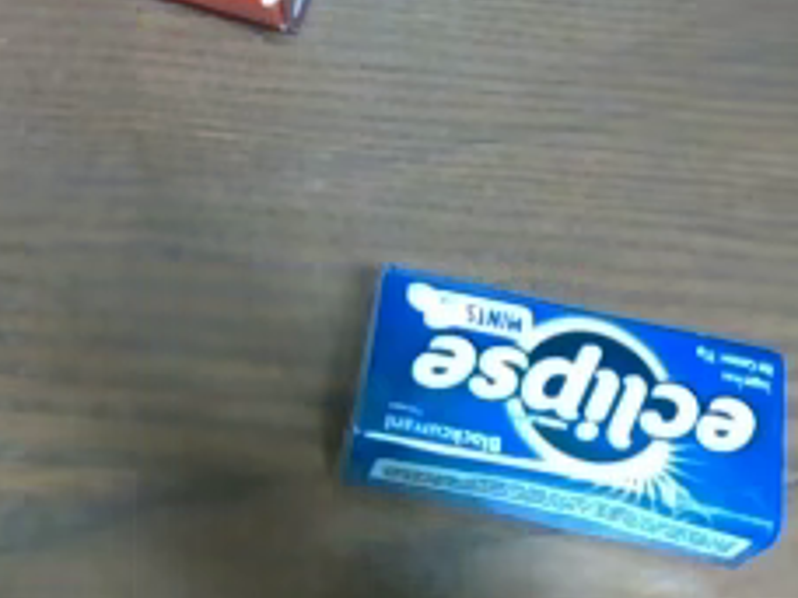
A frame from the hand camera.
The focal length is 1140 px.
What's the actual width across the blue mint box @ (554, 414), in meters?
0.039 m.
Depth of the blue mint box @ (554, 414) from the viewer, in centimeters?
19.8 cm.
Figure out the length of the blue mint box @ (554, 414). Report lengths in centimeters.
7.5 cm.
